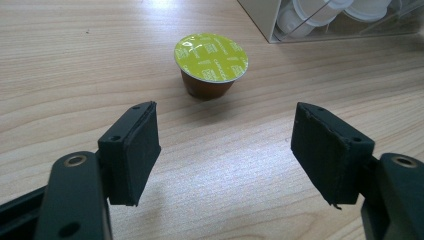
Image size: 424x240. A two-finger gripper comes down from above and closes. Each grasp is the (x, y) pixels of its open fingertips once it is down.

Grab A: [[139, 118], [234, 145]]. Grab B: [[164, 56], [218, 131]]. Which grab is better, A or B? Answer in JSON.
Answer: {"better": "B", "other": "misses"}

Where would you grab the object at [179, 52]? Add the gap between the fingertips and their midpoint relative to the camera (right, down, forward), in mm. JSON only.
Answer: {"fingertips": [[160, 73], [250, 92]], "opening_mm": 75, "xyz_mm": [-5, -30, 176]}

